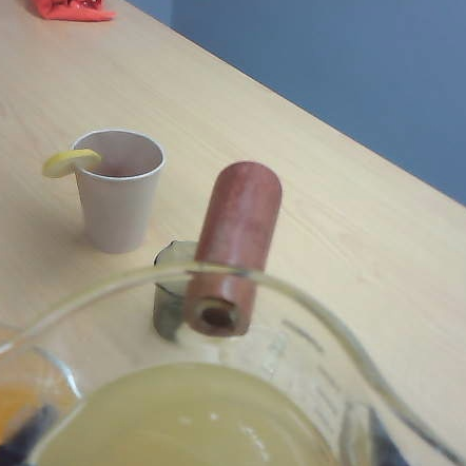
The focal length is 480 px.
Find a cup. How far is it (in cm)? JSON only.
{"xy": [116, 191], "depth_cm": 38.5}
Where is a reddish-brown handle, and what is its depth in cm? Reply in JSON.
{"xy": [238, 226], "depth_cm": 10.5}
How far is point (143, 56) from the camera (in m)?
0.78
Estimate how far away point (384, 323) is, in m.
0.45
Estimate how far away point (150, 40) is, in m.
0.83
